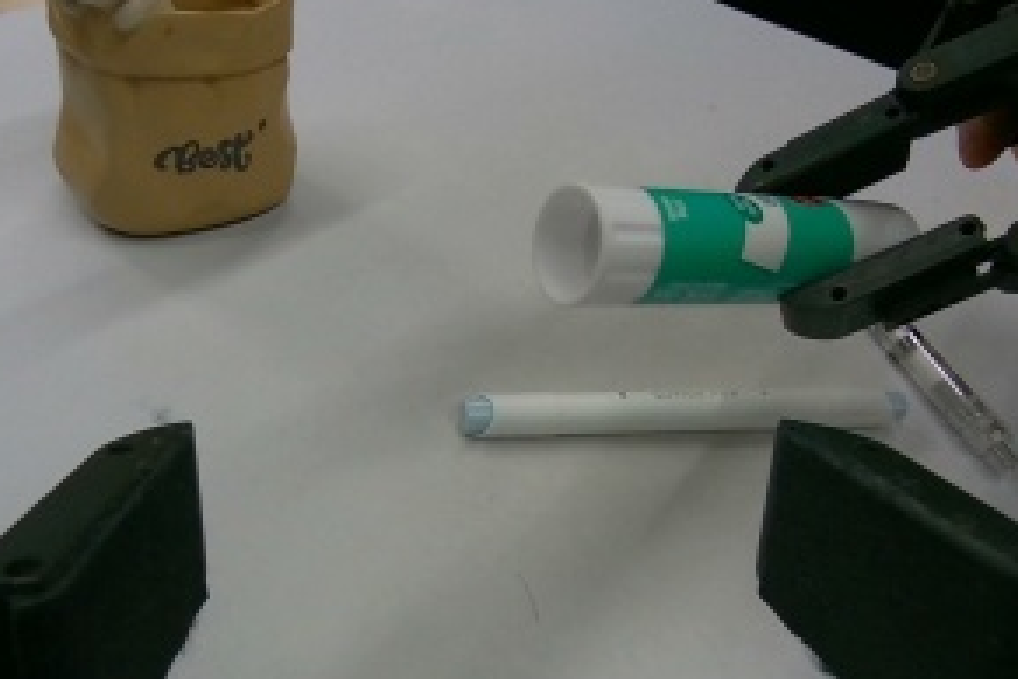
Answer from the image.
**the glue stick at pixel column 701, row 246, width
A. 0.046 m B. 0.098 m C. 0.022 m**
C.

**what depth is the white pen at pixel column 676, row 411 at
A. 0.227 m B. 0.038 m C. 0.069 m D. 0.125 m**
A.

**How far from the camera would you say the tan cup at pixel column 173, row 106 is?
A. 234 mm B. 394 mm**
A.

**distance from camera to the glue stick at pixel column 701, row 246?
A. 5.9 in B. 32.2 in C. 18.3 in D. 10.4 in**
A.

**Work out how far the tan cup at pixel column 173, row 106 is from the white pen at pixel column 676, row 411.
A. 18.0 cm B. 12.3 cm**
A.

